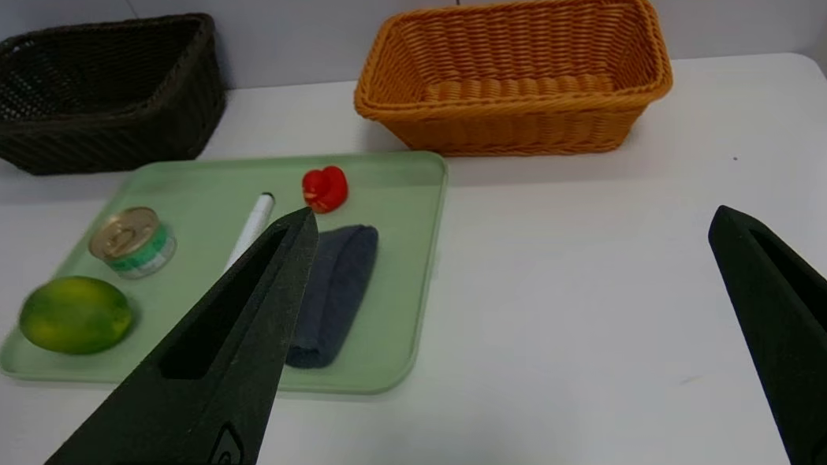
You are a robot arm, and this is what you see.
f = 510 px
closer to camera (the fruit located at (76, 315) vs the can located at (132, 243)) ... fruit
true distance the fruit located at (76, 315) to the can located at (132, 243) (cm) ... 8.6
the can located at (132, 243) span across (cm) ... 6.8
